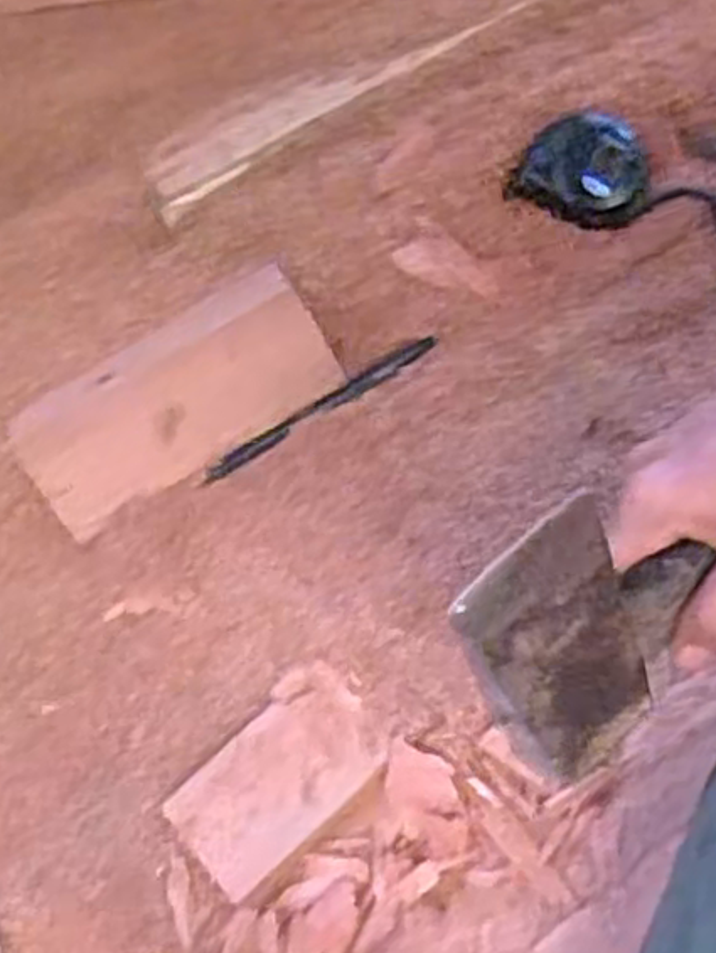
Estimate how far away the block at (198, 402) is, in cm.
59.5
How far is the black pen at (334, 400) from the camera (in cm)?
61.2
